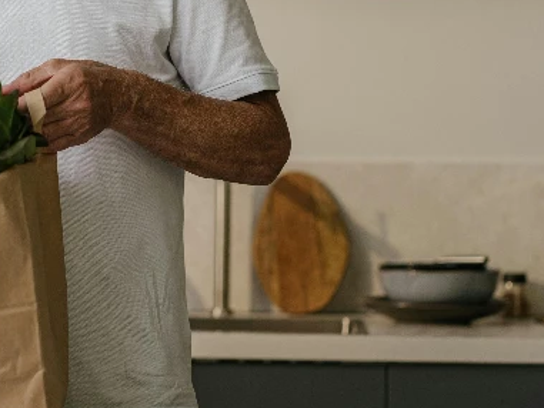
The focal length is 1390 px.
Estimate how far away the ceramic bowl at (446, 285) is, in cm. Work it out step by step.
Edges: (378, 282), (498, 282)
Physical size ≈ 22.9 cm
Size in the image = 498 - 378 = 120 px
Depth = focal length * physical size / size in the image = 1390 * 22.9 / 120 = 265.3 cm
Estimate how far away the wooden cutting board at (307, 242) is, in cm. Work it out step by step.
Edges: (299, 171), (299, 315)
Physical size ≈ 30.8 cm
Size in the image = 315 - 171 = 144 px
Depth = focal length * physical size / size in the image = 1390 * 30.8 / 144 = 297.3 cm
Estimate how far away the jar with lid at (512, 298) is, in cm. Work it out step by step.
Edges: (512, 272), (516, 319)
Physical size ≈ 9.9 cm
Size in the image = sqrt((516 - 512)^2 + (319 - 272)^2) = 47 px
Depth = focal length * physical size / size in the image = 1390 * 9.9 / 47 = 292.8 cm
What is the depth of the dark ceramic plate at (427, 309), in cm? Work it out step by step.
Edges: (366, 306), (503, 308)
Physical size ≈ 26.1 cm
Size in the image = sqrt((503 - 366)^2 + (308 - 306)^2) = 137 px
Depth = focal length * physical size / size in the image = 1390 * 26.1 / 137 = 264.8 cm
